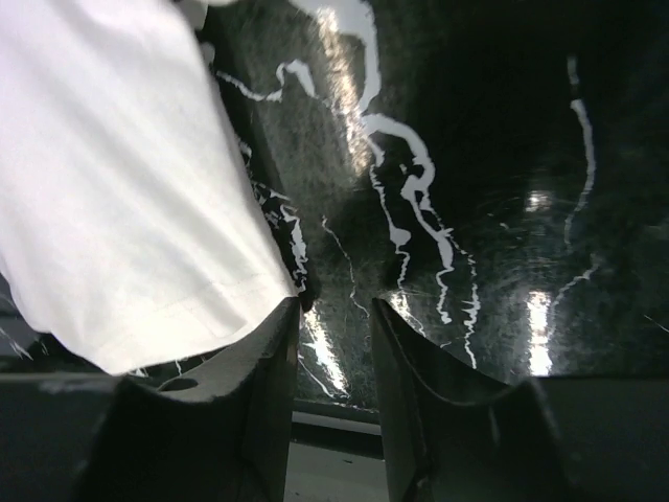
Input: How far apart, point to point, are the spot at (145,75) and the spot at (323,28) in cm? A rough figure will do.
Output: 6 centimetres.
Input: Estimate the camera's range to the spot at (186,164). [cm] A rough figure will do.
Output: 14 centimetres.
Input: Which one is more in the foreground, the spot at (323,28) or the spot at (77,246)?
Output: The spot at (323,28).
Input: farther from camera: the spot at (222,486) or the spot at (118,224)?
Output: The spot at (118,224).
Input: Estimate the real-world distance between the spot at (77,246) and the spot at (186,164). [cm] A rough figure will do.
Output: 10 centimetres.
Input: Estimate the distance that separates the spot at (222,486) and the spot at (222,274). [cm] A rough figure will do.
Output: 12 centimetres.
